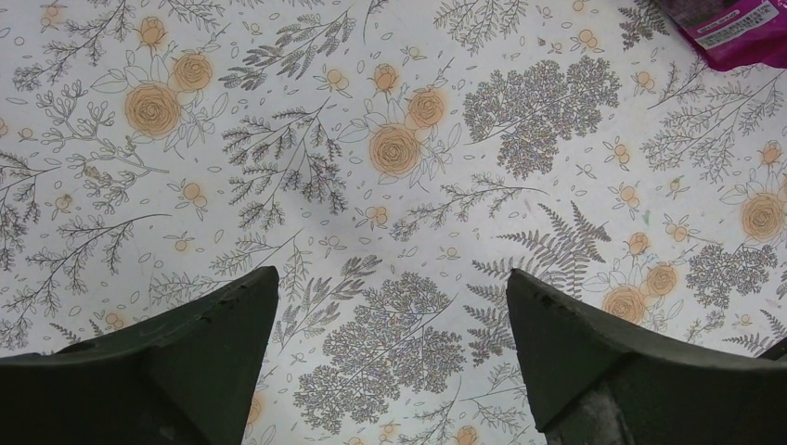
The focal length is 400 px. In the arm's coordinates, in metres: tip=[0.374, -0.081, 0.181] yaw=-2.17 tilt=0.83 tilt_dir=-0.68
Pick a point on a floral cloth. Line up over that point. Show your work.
Floral cloth: pixel (397, 147)
Going straight down, the gripper lands at: (374, 240)
Gap right in the image ≈ 0.019 m
Gap up in the image ≈ 0.072 m
Image right, in the arm's axes = (cos(yaw), sin(yaw)) = (cos(-2.17), sin(-2.17)) = (-0.564, -0.826)
Image up, in the arm's axes = (-sin(yaw), cos(yaw)) = (0.826, -0.564)
Move = gap right * image right + gap up * image up = 0.019 * (-0.564, -0.826) + 0.072 * (0.826, -0.564) = (0.049, -0.056) m
Target = tip + move = (0.374, -0.081) + (0.049, -0.056) = (0.423, -0.137) m
Length of the move = sqrt(0.049^2 + (-0.056)^2) = 0.074 m
Lined up before the move (within 0.02 m)? 0.074 >= 0.02, so no
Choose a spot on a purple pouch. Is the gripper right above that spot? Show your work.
Purple pouch: pixel (733, 30)
Going straight down, the gripper lands at: (374, 240)
Gap right in the image ≈ 0.255 m
Gap up in the image ≈ 0.153 m
Image right, in the arm's axes = (cos(yaw), sin(yaw)) = (cos(-2.17), sin(-2.17)) = (-0.564, -0.826)
Image up, in the arm's axes = (-sin(yaw), cos(yaw)) = (0.826, -0.564)
Move = gap right * image right + gap up * image up = 0.255 * (-0.564, -0.826) + 0.153 * (0.826, -0.564) = (-0.017, -0.297) m
Target = tip + move = (0.374, -0.081) + (-0.017, -0.297) = (0.357, -0.378) m
Length of the move = sqrt((-0.017)^2 + (-0.297)^2) = 0.297 m
Lined up (within 0.02 m)? 0.297 >= 0.02, so no
